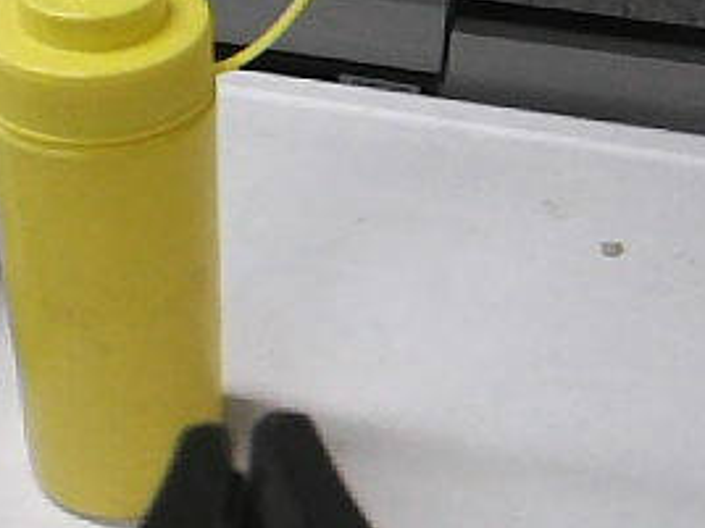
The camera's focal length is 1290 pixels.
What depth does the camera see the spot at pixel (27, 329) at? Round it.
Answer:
36 cm
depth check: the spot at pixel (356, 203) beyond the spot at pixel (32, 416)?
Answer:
yep
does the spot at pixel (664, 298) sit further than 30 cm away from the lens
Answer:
yep
